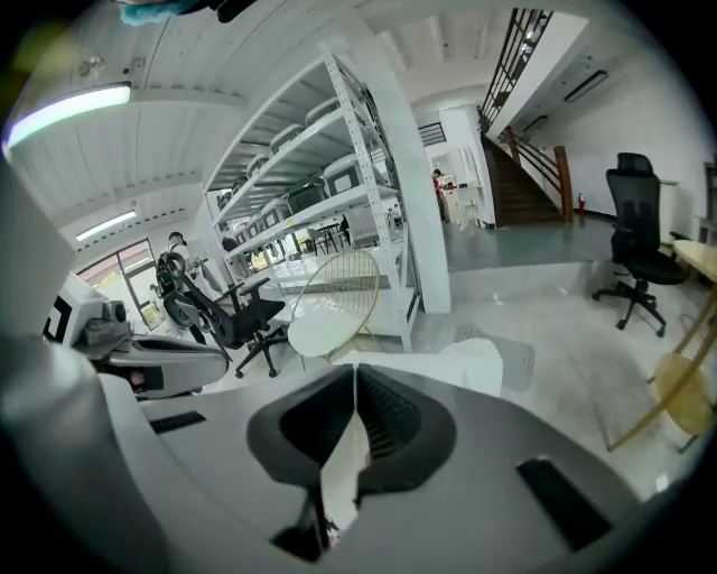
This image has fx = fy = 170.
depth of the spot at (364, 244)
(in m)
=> Approximately 1.967 metres.
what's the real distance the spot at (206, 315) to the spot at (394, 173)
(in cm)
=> Approximately 177.6 centimetres.
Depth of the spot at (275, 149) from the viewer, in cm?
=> Approximately 93.7 centimetres.
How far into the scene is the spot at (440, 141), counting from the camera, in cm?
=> Approximately 480.6 centimetres.
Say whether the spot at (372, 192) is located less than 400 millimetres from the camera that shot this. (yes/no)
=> No.
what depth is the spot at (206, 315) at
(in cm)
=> Approximately 102.8 centimetres.
